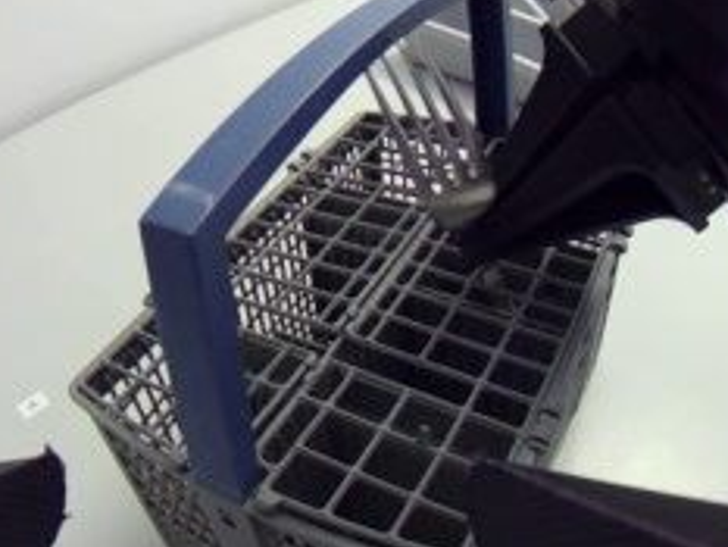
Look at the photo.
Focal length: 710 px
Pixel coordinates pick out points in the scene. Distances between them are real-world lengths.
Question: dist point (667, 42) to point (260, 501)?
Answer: 17.7 cm

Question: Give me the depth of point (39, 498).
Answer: 8.9 cm

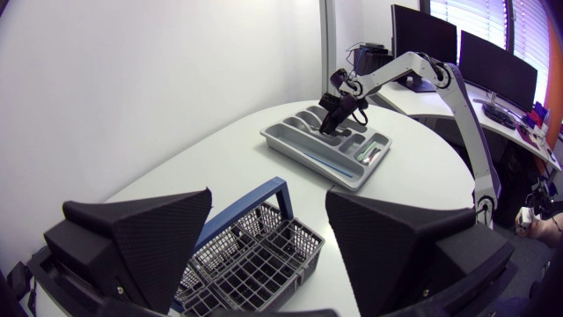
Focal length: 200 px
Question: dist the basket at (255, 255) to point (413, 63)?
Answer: 47.5 cm

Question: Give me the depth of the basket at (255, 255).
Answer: 24.4 cm

